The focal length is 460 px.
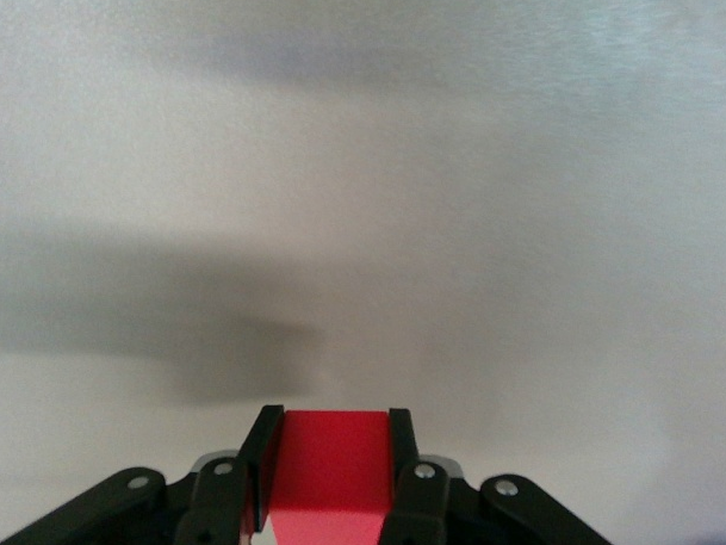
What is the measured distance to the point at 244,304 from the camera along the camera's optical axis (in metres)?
0.172

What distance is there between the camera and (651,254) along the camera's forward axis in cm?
17.6

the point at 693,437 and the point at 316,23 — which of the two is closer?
the point at 316,23

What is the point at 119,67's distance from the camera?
0.405ft

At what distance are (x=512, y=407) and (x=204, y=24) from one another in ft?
0.644

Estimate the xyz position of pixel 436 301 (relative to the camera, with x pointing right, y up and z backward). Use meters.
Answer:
(0.029, -0.011, -0.179)

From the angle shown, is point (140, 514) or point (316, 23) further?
point (316, 23)

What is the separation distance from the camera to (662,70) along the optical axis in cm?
13.6

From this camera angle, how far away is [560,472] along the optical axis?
0.251m

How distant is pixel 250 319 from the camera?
175mm

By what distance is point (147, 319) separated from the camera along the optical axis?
0.169m

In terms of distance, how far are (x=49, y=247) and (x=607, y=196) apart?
18.8 centimetres

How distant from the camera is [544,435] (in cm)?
23.2

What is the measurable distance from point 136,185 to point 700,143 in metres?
0.181

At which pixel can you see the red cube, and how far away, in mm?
(333, 470), 132 mm

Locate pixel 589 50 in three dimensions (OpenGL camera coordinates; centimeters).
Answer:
(6.6, 6.5, -13.4)

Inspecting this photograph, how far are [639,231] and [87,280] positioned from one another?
19.8 cm

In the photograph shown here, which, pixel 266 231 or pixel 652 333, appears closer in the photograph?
pixel 266 231
